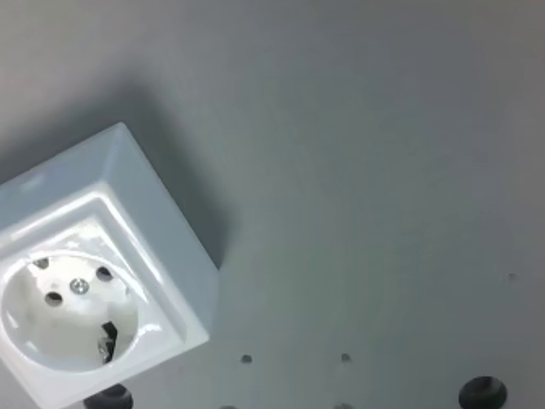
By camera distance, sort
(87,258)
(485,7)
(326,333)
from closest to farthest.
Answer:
(87,258) < (485,7) < (326,333)

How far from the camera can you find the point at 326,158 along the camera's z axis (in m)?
0.322

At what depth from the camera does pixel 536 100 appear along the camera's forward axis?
0.315m

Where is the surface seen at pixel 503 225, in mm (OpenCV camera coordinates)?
(76, 7, 333)

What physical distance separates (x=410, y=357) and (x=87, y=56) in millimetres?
152

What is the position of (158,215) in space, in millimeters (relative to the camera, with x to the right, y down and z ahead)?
(-35, 3, 305)

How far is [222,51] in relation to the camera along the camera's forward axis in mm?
307

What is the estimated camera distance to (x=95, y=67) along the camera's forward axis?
1.012 ft

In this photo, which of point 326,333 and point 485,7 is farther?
point 326,333

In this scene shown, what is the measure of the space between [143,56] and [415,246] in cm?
10.8

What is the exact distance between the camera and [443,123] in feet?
1.042

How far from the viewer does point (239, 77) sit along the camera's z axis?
310 mm

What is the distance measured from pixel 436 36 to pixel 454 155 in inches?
1.53

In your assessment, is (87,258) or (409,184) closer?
(87,258)

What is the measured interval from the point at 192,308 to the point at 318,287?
62 mm

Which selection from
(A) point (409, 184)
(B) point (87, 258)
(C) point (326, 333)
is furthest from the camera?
(C) point (326, 333)

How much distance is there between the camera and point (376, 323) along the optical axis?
1.142 ft

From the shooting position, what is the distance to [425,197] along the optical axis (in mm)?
328

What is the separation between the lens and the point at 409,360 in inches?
13.96

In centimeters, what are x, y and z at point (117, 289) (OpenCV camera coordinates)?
(-4.7, 2.6, 30.3)

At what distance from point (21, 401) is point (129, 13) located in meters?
0.148

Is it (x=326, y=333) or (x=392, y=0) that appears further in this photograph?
(x=326, y=333)

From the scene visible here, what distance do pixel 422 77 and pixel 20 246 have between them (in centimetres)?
13.0
